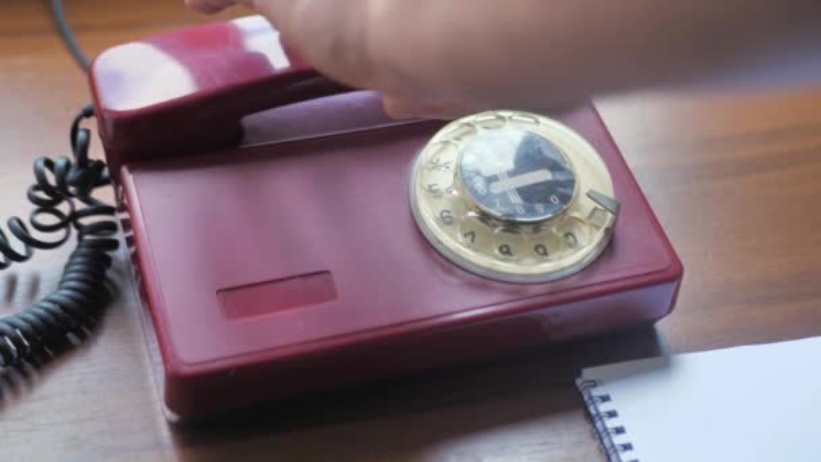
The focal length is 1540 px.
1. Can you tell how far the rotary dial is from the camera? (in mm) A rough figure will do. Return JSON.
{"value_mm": 550}
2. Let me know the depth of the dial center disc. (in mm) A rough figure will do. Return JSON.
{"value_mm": 556}
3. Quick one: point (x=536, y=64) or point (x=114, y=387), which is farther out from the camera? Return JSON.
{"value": "point (x=114, y=387)"}
